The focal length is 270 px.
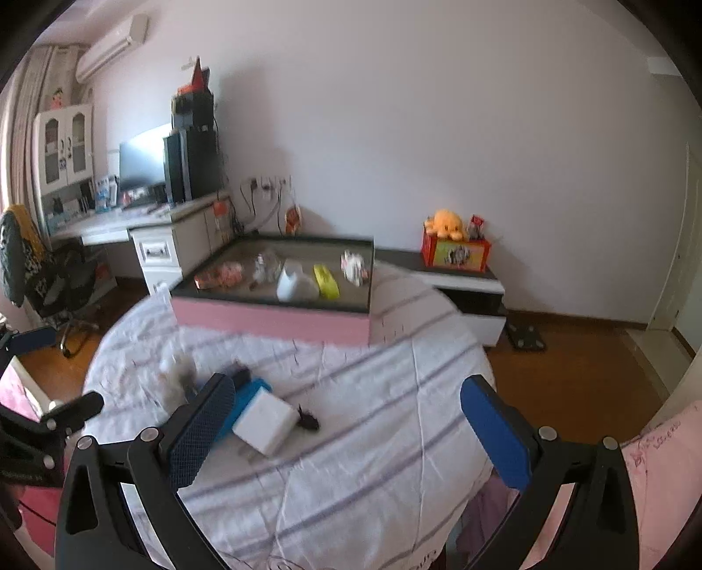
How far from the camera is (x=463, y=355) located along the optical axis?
1.008 feet

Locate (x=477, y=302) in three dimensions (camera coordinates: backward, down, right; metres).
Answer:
(-1.182, 0.009, 0.628)

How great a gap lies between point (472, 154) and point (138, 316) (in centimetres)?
149.0

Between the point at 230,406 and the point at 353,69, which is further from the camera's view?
the point at 353,69

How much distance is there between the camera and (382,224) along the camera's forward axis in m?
1.39

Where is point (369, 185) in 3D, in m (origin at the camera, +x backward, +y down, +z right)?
(-1.297, -0.587, 0.121)

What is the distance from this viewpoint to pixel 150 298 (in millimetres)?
400

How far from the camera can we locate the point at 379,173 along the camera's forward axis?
126.0 cm

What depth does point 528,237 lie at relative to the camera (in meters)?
1.31

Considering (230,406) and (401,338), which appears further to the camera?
(401,338)

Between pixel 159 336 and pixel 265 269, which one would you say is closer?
pixel 159 336

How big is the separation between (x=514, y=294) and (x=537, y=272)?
0.21m

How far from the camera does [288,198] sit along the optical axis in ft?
4.48

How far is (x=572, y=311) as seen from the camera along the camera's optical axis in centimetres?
150.5

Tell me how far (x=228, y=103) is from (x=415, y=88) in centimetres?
99.8

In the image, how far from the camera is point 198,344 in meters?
0.31

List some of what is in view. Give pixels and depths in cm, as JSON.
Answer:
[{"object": "cup", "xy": [292, 286], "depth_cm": 35.5}, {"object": "white box", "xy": [265, 421], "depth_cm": 20.4}, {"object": "tray", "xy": [271, 316], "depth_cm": 31.6}, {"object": "turquoise case", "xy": [249, 395], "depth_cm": 22.8}]

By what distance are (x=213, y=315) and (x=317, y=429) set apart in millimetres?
206
